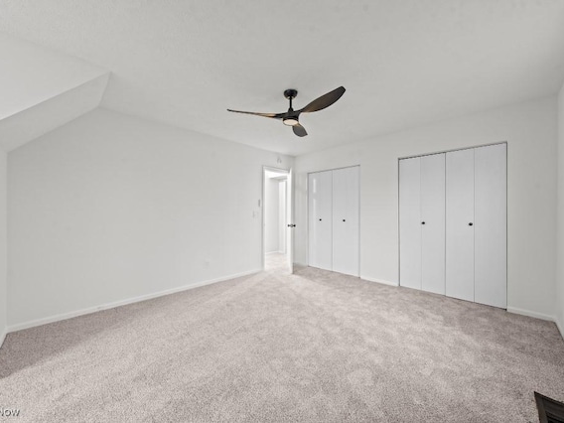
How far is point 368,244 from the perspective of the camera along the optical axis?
432cm

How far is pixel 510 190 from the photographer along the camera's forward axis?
2.99 metres

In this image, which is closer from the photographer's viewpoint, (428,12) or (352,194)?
(428,12)

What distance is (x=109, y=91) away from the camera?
2.63 meters

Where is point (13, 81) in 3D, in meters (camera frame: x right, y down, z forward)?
(-1.88, -0.91, 1.81)

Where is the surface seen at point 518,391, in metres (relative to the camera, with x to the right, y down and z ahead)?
(1.53, 1.16, 1.67)

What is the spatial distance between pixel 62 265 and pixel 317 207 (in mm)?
3990

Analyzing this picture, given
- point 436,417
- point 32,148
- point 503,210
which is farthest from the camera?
point 503,210

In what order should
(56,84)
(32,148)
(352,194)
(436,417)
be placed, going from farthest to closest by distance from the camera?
1. (352,194)
2. (32,148)
3. (56,84)
4. (436,417)

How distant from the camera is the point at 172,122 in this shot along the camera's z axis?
11.5ft

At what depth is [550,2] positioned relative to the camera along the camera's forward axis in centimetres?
151

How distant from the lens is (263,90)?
2578 mm

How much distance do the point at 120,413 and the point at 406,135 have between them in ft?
14.1

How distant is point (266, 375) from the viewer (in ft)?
6.03

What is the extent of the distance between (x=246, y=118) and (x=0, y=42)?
2150mm

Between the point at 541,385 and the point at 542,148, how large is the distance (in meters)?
2.37

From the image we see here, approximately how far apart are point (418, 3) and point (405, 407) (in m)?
2.39

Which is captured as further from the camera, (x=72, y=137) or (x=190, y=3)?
(x=72, y=137)

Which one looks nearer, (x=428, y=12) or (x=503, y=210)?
(x=428, y=12)

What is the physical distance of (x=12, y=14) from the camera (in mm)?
1616

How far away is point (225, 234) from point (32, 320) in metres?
2.43

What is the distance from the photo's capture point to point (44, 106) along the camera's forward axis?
6.59 ft

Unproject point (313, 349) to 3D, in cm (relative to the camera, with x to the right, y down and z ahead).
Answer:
(26, 116, 219)
